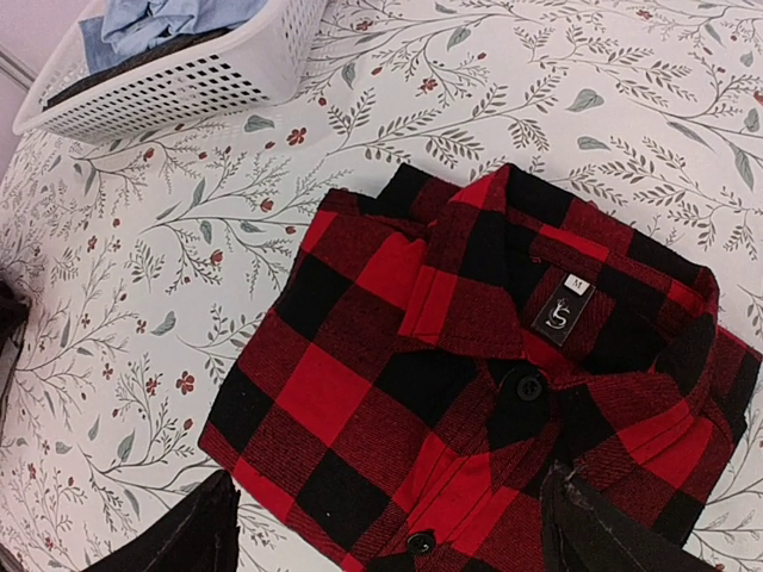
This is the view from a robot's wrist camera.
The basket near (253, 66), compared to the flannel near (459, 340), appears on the left side in the image.
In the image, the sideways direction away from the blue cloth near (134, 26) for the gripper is right.
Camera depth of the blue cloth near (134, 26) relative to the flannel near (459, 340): farther.
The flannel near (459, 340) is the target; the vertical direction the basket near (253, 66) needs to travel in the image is down.
